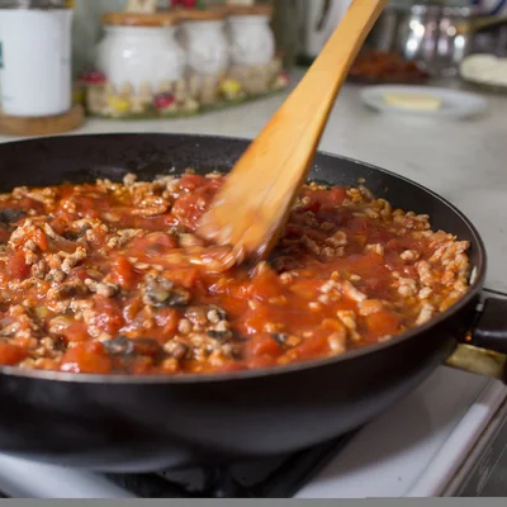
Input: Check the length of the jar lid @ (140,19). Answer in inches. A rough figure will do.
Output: ~3 in
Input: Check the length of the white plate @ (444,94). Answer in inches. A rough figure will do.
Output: ~6 in
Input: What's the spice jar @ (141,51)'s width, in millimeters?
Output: ~101 mm
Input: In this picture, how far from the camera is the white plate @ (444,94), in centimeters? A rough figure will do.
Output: ~147 cm
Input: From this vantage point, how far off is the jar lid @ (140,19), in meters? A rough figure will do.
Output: ~1.29 m
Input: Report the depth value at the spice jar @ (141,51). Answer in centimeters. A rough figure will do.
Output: ~130 cm
